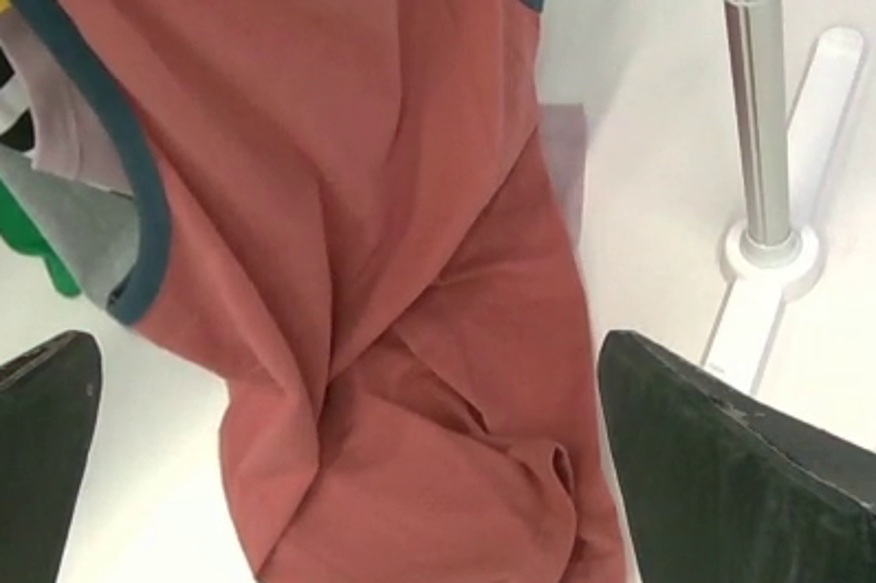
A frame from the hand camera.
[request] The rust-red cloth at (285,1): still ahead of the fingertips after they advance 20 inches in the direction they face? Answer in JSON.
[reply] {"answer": false}
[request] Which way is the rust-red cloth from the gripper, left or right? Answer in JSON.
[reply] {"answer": "left"}
